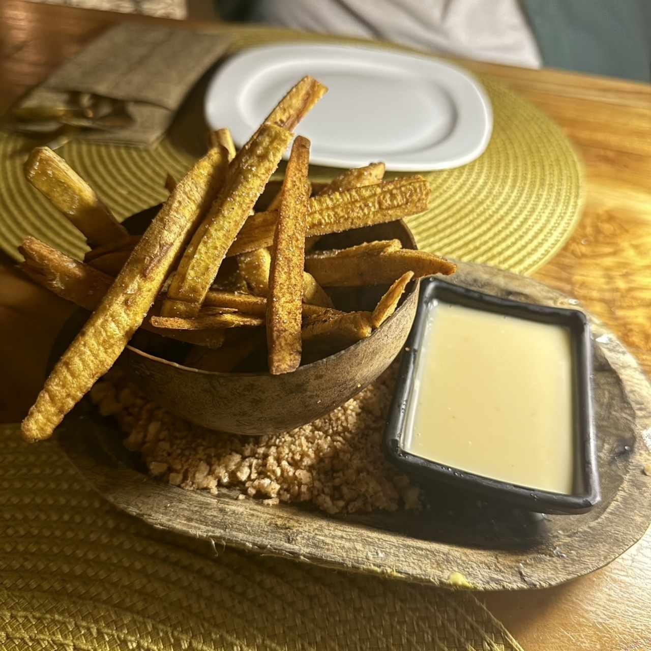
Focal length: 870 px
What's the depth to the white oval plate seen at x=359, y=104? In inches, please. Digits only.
24.2
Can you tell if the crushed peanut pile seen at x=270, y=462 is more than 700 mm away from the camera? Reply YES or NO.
NO
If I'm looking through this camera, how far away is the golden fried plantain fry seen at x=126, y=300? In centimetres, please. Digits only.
32.2
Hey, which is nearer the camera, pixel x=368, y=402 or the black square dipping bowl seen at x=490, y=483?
black square dipping bowl seen at x=490, y=483
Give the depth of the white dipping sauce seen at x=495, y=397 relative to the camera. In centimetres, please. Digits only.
38.6
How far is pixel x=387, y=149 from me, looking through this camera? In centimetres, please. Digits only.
56.8
